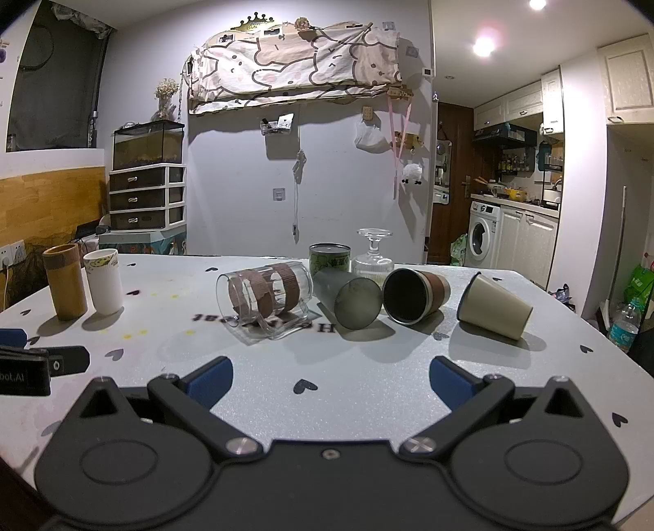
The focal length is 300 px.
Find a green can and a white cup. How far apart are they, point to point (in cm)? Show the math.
Green can: pixel (323, 255), depth ≈ 49.7 cm
White cup: pixel (101, 264), depth ≈ 36.2 cm
Offset in the image plane ≈ 33.7 cm
Depth offset = 49.7 - 36.2 = 13.5 cm
Distance = √(offset in the image plane² + depth offset²) = √(33.7² + 13.5²) = 36.3 cm
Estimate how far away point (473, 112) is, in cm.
279.7
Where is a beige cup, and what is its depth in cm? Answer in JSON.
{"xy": [489, 306], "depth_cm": 38.3}
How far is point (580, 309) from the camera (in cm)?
134.5
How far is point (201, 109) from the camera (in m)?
1.088
